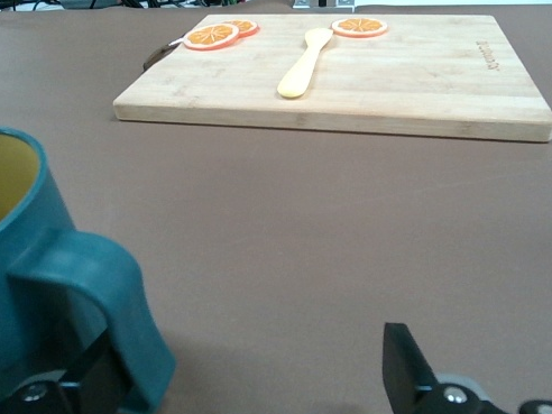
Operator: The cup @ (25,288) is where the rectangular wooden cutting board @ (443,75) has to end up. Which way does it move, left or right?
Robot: left
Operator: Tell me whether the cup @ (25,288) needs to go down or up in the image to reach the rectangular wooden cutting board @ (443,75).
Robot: up
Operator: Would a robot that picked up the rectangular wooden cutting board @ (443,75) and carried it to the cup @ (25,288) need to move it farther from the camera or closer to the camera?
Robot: closer
